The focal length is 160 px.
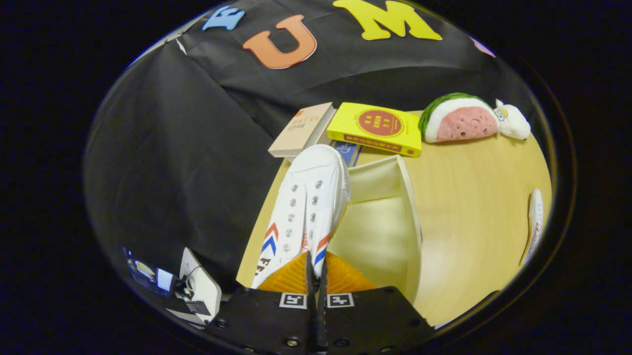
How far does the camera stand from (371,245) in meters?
0.29

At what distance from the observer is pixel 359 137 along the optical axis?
41.6 centimetres

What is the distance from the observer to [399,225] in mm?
290

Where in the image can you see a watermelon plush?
(459, 118)

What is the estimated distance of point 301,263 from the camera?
0.375 ft

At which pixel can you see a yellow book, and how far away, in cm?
(377, 128), 40.5 cm

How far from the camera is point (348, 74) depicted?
1.636 feet

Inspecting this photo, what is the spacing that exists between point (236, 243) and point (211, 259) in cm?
23.2

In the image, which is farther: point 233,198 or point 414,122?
point 233,198

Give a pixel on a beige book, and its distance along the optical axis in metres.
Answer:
(302, 129), 0.506 metres

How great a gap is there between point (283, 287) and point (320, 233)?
61 millimetres

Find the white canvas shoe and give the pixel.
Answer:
(308,207)

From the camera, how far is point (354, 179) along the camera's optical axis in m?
0.28

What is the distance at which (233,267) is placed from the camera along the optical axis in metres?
0.79

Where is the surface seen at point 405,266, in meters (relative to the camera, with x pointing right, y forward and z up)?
(0.161, 0.227, -0.187)

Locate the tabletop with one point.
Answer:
(469, 197)

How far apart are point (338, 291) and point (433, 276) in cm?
26.8

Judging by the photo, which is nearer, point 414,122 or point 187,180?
point 414,122

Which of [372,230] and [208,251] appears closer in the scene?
[372,230]

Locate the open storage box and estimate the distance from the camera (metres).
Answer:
(390, 217), 0.312 metres

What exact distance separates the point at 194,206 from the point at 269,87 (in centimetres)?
80.5

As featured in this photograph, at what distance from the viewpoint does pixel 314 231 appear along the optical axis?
13.3cm

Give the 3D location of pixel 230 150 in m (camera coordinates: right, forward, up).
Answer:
(-0.480, 0.736, 0.187)
